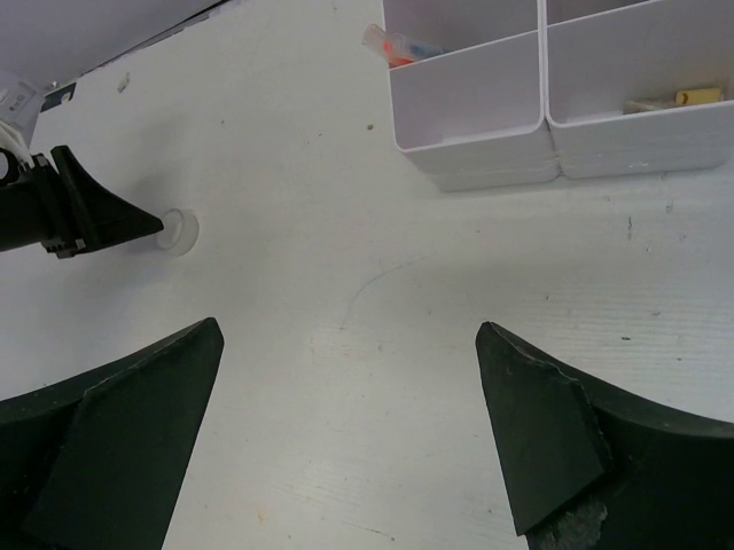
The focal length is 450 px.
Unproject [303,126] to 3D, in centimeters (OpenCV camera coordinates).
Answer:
(-6.4, -15.5, 44.6)

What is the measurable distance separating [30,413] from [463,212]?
0.996 feet

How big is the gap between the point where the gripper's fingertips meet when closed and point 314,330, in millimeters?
236

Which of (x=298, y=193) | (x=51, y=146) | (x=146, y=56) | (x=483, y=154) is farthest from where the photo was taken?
(x=51, y=146)

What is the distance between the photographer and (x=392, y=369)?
1.104 ft

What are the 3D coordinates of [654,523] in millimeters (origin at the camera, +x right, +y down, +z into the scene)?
(41, 35, 64)

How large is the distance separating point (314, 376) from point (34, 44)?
2.531ft

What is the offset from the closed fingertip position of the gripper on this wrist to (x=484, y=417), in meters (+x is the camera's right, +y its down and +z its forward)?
(0.084, 0.073, 0.146)

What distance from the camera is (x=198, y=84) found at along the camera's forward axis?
56.0cm

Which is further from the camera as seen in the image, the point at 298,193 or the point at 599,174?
the point at 298,193

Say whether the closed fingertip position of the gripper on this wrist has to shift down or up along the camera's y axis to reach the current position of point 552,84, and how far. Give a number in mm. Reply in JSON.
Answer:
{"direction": "up", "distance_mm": 131}

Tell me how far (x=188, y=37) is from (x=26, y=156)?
0.993 feet

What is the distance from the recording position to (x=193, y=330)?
0.131 m

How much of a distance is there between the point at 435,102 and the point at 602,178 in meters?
0.122

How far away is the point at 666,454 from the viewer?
5.8 centimetres

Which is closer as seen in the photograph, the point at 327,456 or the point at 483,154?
the point at 483,154

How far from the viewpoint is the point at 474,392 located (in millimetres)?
303

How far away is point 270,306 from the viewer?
1.355 ft

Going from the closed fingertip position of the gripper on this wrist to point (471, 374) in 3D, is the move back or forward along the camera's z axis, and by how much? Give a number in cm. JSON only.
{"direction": "forward", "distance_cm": 15.7}

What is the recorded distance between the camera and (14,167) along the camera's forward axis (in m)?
0.396

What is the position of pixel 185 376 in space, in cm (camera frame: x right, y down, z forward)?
(-5.0, 2.6, 12.2)

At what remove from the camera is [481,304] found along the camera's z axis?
315 millimetres

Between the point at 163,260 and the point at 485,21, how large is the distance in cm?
40.6

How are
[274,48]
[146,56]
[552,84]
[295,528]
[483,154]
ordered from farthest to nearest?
1. [146,56]
2. [274,48]
3. [295,528]
4. [483,154]
5. [552,84]

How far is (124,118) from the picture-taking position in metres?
0.636

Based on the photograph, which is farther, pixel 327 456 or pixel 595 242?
pixel 327 456

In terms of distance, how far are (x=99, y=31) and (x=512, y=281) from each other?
29.45 inches
